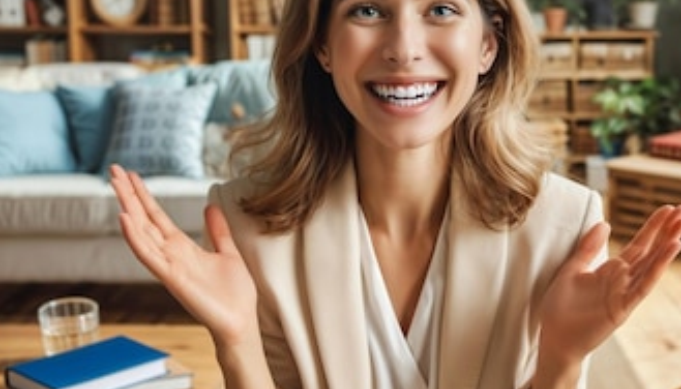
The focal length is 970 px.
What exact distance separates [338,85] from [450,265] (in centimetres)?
25

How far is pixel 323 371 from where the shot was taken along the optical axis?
44.2 inches

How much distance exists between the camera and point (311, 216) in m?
1.18

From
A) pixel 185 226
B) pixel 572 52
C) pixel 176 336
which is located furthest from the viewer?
pixel 572 52

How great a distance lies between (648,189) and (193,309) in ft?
10.1

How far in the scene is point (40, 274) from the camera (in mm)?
3187

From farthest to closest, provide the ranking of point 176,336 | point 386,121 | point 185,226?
point 185,226
point 176,336
point 386,121

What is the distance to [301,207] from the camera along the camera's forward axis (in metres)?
1.18

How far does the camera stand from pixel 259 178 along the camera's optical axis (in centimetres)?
124

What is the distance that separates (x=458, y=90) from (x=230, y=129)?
2359 millimetres

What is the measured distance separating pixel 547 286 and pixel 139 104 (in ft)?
7.94

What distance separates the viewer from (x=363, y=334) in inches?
44.2

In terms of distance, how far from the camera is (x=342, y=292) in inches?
44.6

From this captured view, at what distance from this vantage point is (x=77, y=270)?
3166mm

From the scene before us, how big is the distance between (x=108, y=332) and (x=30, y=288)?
62.4 inches

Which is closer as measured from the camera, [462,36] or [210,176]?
[462,36]

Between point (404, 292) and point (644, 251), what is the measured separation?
1.12 ft

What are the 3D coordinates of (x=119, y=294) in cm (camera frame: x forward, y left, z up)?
(352, 78, -35)

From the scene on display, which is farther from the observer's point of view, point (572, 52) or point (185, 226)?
point (572, 52)

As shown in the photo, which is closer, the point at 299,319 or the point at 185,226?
the point at 299,319

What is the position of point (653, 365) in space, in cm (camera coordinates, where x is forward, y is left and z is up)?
(277, -92, -50)

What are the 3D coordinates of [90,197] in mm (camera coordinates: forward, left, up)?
(3088, 771, -9)

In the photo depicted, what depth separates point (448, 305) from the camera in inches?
43.9
